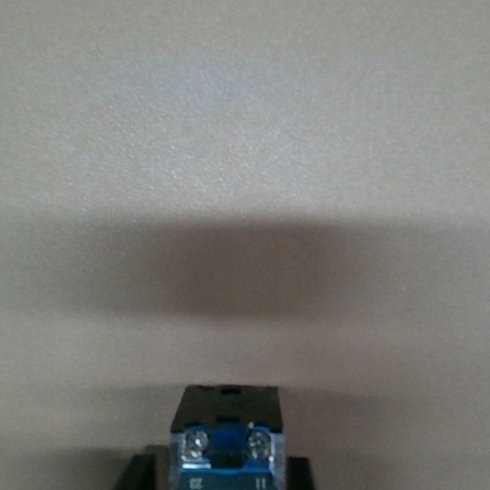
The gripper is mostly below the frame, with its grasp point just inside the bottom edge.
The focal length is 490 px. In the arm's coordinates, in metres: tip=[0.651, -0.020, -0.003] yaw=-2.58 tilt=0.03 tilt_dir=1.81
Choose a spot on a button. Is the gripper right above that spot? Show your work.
Button: pixel (227, 477)
Going straight down, the gripper lands at: (222, 486)
Gap right in the image ~ 0.004 m
Gap up in the image ~ 0.022 m
Image right, in the arm's axes = (cos(yaw), sin(yaw)) = (cos(-2.58), sin(-2.58)) = (-0.846, -0.533)
Image up, in the arm's axes = (-sin(yaw), cos(yaw)) = (0.533, -0.846)
Move = gap right * image right + gap up * image up = 0.004 * (-0.846, -0.533) + 0.022 * (0.533, -0.846) = (0.008, -0.021) m
Target = tip + move = (0.651, -0.020) + (0.008, -0.021) = (0.659, -0.041) m
Distance to move = sqrt(0.008**2 + (-0.021)**2) = 0.022 m
Lined up (within 0.02 m)? 0.022 >= 0.02, so no
